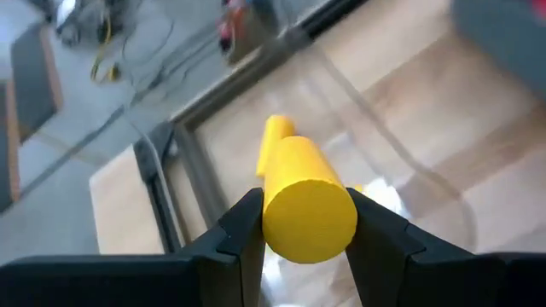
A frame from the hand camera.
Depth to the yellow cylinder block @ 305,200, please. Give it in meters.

0.082 meters

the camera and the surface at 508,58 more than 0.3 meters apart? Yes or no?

No

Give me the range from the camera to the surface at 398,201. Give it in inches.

9.3 inches

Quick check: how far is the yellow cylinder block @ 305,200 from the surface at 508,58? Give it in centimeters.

24.2 centimeters

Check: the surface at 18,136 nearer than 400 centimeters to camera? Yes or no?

Yes

